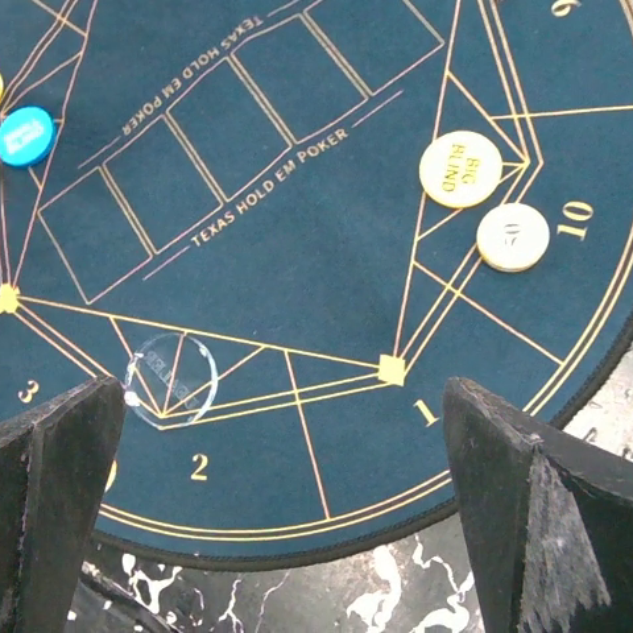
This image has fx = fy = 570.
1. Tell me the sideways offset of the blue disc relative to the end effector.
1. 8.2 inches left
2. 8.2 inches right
1
